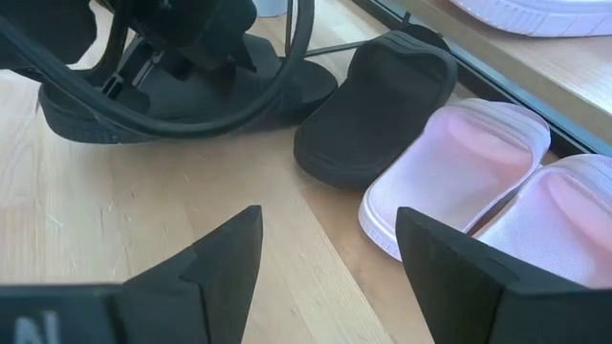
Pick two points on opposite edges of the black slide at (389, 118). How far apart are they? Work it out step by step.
Real span ≈ 10.1 cm
Edge pixels: (345, 82), (415, 139)
Span in pixels = √((415 − 345)² + (139 − 82)²) = 90 px
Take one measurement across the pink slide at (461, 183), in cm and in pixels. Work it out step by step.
Real span ≈ 8.7 cm
Edge pixels: (419, 139), (486, 210)
Span in pixels = √((486 − 419)² + (210 − 139)²) = 98 px
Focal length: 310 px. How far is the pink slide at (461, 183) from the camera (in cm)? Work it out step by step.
Distance = focal length × real span / span in pixels = 310 × 8.7 / 98 = 27.5 cm
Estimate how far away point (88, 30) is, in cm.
12.3
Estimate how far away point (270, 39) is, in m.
0.45
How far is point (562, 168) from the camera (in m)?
0.27
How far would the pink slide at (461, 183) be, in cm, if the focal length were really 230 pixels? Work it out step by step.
Distance = focal length × real span / span in pixels = 230 × 8.7 / 98 = 20.4 cm
